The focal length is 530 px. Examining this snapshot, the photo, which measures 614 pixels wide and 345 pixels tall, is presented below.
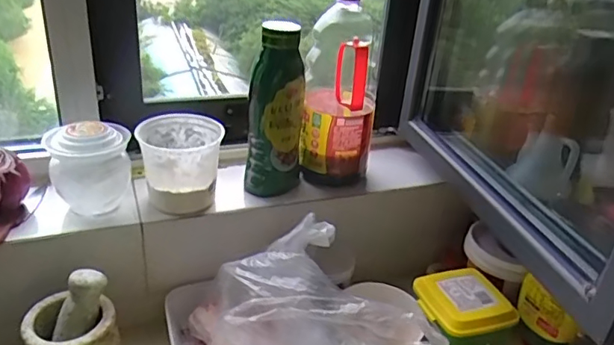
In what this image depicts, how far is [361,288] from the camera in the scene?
0.77 metres

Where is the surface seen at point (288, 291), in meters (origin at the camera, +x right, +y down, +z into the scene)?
(-0.021, 0.137, 0.614)

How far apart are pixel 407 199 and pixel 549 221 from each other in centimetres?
25.3

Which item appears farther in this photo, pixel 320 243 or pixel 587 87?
pixel 587 87

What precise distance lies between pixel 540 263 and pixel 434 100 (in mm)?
510

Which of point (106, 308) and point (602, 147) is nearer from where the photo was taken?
point (106, 308)

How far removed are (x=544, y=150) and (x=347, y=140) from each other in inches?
10.90

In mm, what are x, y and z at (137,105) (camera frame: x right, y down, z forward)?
(-268, -106, 845)

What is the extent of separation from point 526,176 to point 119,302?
602 millimetres

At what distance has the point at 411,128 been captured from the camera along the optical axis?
90.4 cm

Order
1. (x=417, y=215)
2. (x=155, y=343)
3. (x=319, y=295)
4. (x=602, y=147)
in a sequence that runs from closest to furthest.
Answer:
1. (x=319, y=295)
2. (x=155, y=343)
3. (x=417, y=215)
4. (x=602, y=147)

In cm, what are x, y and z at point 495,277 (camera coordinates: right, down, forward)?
(28.1, 15.6, 79.3)

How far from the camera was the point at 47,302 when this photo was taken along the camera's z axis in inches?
25.62

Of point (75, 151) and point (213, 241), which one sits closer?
point (75, 151)

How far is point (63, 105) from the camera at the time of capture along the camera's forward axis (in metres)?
0.75

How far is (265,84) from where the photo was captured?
71.7 centimetres

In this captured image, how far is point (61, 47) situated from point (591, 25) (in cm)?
82.2

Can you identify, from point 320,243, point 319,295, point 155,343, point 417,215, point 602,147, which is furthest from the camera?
point 602,147

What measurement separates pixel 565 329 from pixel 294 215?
389mm

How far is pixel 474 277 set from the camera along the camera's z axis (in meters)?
0.77

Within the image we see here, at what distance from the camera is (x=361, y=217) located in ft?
2.91

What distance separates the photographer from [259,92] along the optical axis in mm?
724

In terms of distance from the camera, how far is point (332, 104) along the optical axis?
860 mm
